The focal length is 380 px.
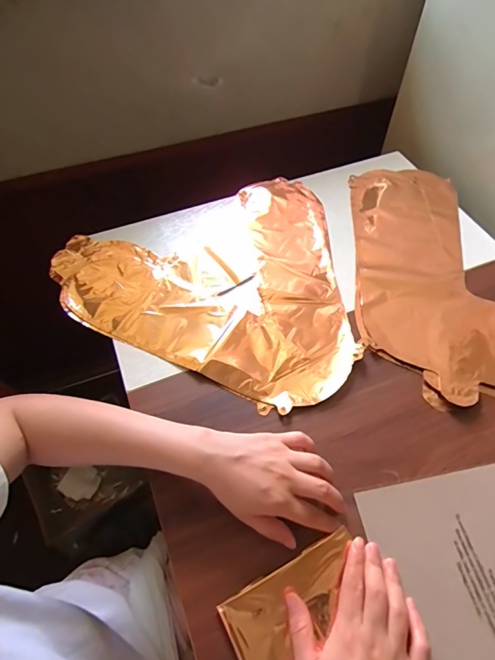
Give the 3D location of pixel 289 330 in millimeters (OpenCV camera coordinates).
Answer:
(54, 1, 493)

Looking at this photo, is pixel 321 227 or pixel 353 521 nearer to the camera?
pixel 353 521

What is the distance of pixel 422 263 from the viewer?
0.564 meters

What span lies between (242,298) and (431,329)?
24.8 centimetres

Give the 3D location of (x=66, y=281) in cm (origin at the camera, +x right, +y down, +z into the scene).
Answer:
(-25.3, -6.8, 53.4)

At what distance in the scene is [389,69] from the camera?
0.902 m

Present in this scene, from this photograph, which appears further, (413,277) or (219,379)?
(413,277)

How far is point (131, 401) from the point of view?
446 millimetres

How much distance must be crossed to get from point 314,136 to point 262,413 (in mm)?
724

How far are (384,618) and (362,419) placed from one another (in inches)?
7.11

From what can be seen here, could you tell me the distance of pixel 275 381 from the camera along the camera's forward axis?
0.454 metres

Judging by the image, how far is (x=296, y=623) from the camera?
318 mm

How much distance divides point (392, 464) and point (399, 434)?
0.119 feet

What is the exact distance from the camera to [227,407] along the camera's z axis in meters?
0.439

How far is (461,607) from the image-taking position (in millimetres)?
336

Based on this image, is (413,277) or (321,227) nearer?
(413,277)

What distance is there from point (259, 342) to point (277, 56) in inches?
27.01

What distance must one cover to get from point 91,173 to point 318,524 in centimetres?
71.0

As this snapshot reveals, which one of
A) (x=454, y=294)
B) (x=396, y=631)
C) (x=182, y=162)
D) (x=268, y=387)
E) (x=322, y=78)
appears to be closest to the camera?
(x=396, y=631)

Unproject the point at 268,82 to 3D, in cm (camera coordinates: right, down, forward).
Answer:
(4.7, -55.6, 85.9)

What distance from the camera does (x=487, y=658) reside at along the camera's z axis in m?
0.316

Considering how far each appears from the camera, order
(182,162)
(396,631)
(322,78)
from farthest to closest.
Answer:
(322,78)
(182,162)
(396,631)

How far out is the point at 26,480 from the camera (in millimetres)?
882
